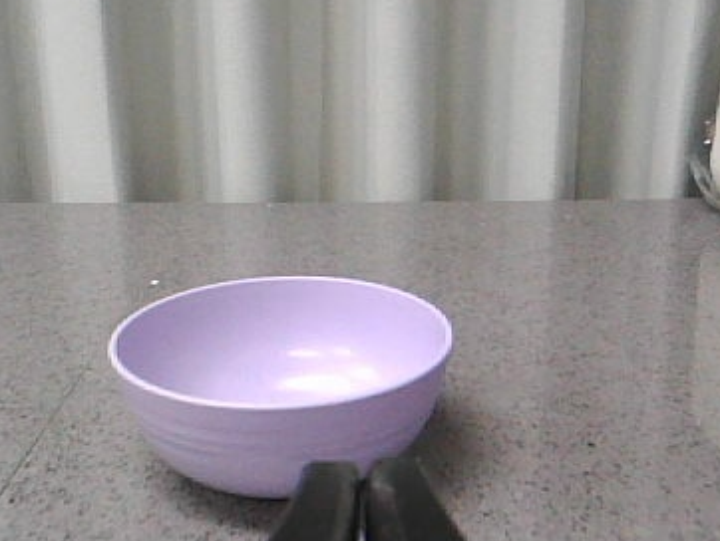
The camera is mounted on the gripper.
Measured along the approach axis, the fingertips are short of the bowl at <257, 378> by 288 mm.
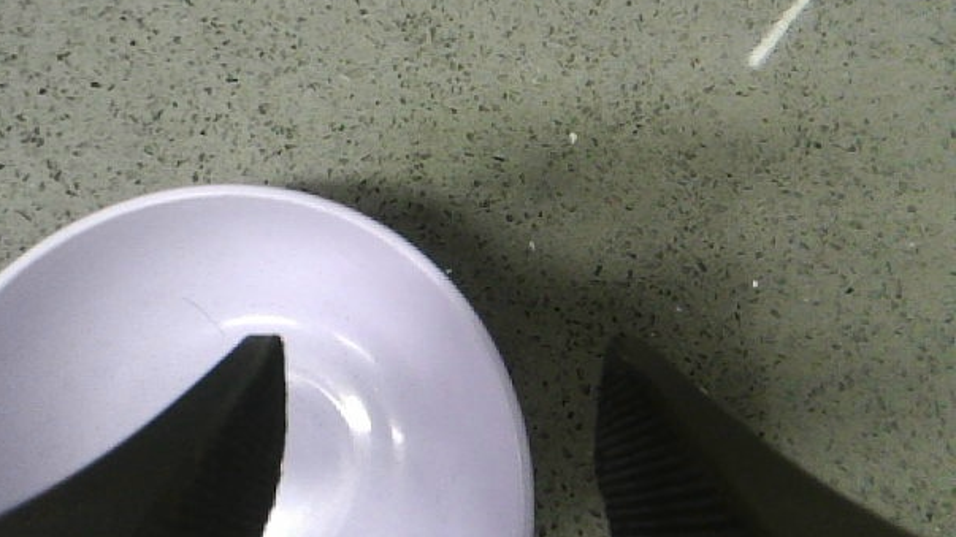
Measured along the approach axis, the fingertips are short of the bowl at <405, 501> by 57 mm.
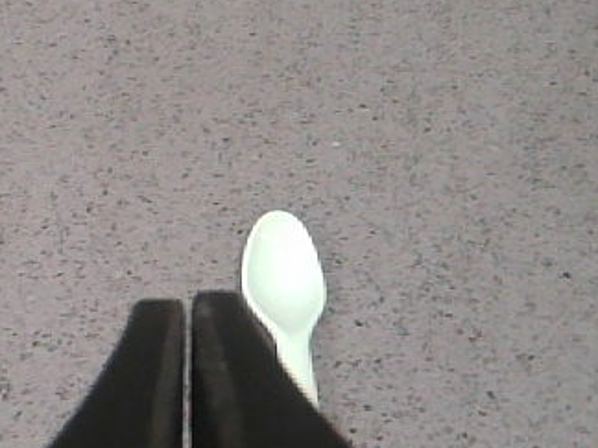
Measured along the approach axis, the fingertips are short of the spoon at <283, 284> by 200 mm.
